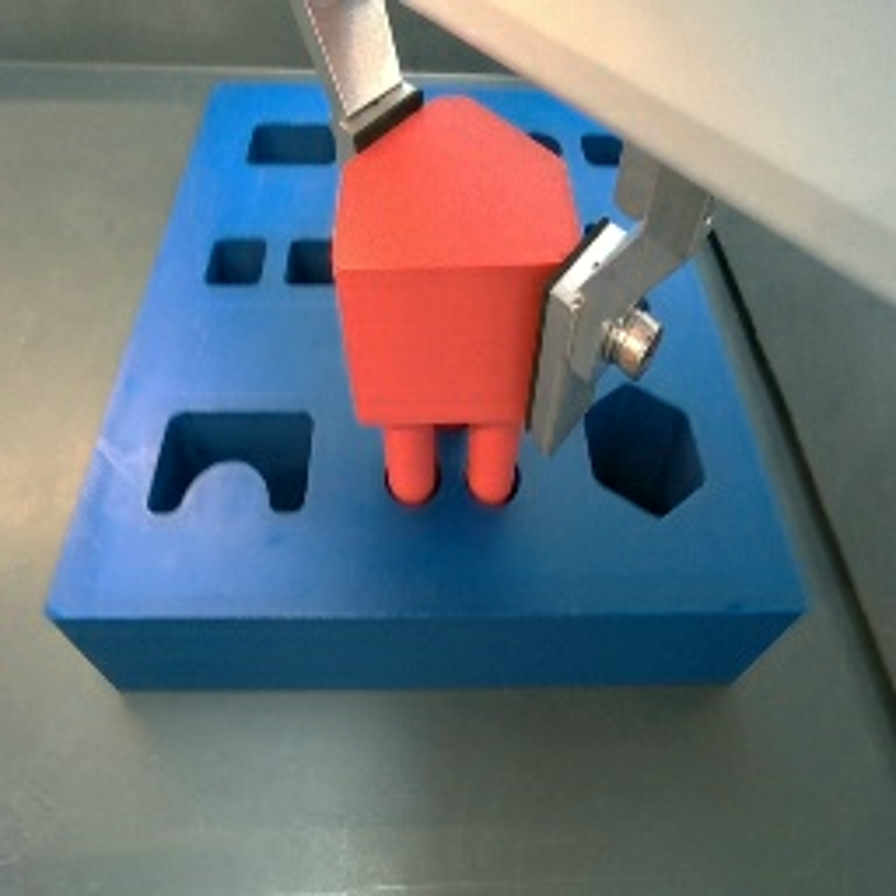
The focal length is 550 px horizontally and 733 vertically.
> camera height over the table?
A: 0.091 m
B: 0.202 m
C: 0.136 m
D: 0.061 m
B
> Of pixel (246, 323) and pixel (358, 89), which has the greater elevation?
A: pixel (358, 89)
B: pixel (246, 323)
A
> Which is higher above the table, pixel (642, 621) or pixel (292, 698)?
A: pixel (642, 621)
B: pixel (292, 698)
A
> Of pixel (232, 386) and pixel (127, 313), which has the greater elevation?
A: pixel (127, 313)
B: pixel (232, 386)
B
